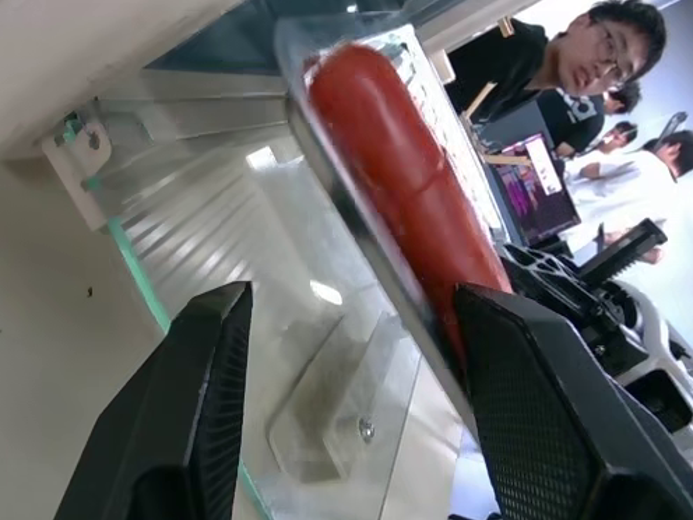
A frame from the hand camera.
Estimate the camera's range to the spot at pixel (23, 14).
4 inches.
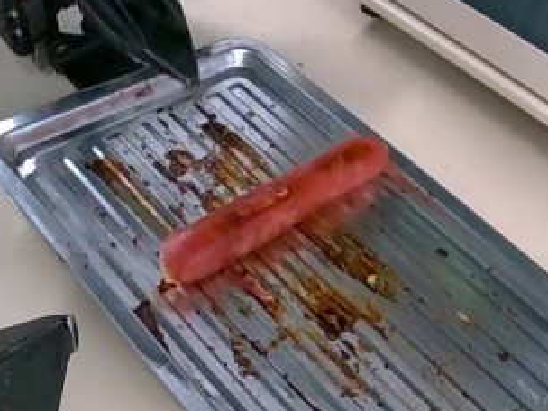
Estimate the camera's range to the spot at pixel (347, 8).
17 inches.
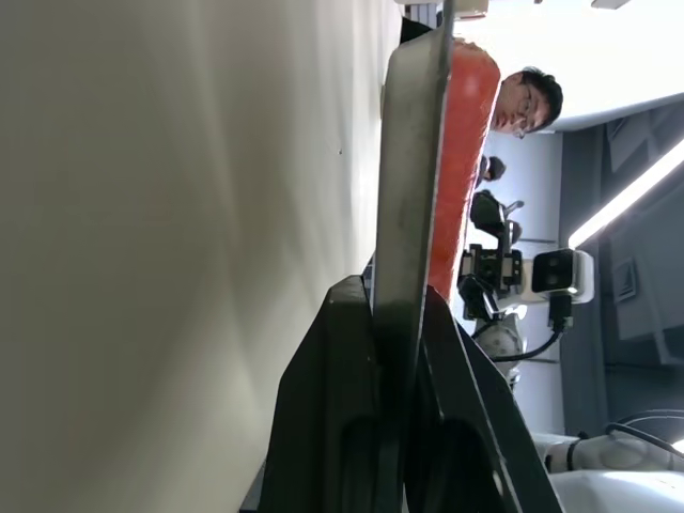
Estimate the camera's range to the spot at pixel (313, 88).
7 inches.
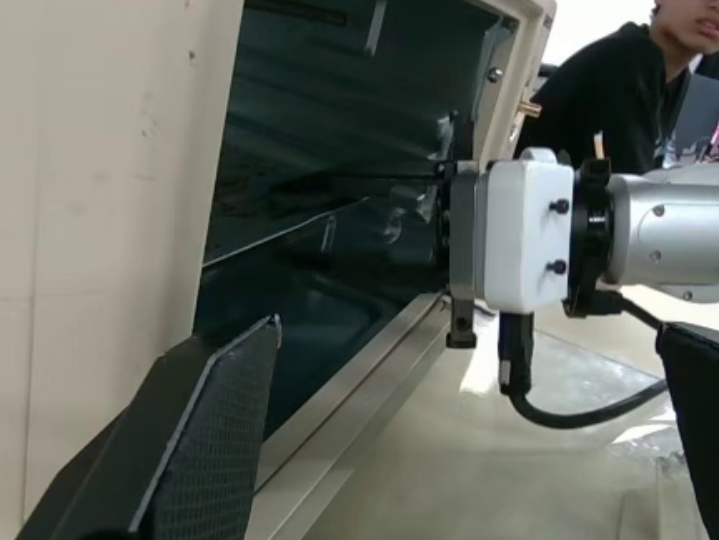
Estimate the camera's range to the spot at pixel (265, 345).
4 inches.
